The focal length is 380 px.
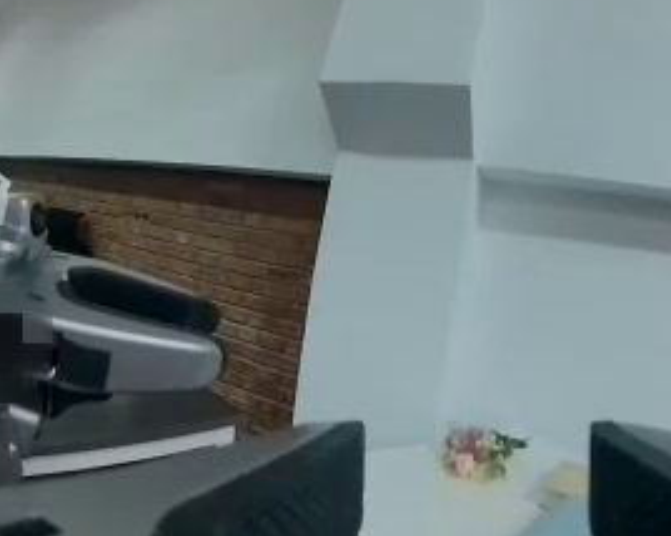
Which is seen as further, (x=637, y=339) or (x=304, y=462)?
(x=637, y=339)

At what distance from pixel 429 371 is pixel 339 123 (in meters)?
0.701

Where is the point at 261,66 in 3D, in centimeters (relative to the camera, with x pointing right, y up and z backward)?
(-30.4, 72.4, -132.5)

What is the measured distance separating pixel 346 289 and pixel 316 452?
3.113 feet

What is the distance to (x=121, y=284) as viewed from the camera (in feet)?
0.796

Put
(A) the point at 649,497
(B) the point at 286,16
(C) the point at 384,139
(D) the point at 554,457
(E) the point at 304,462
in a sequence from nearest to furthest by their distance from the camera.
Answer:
(A) the point at 649,497 < (E) the point at 304,462 < (D) the point at 554,457 < (C) the point at 384,139 < (B) the point at 286,16

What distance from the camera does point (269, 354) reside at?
1385mm

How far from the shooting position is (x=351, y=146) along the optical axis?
1.048 metres

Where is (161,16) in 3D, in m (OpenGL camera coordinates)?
(-0.946, 1.199, -1.698)

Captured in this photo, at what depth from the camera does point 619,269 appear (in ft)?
2.759

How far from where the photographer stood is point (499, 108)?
88.1 centimetres

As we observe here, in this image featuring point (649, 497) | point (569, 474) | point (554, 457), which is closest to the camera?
point (649, 497)

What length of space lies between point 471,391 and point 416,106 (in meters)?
0.808

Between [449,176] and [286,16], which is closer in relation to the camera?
[449,176]

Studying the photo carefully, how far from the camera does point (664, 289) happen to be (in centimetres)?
77.5

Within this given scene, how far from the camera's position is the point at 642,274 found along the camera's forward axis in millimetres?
808

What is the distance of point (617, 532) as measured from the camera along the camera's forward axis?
61 mm

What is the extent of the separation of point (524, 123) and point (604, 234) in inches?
15.58

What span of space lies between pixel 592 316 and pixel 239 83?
144.3 cm

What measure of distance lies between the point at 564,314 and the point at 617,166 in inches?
17.24

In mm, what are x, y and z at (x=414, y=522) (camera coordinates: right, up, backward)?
(103, -419, -558)

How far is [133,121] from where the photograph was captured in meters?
1.651

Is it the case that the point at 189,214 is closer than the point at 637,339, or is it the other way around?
the point at 637,339
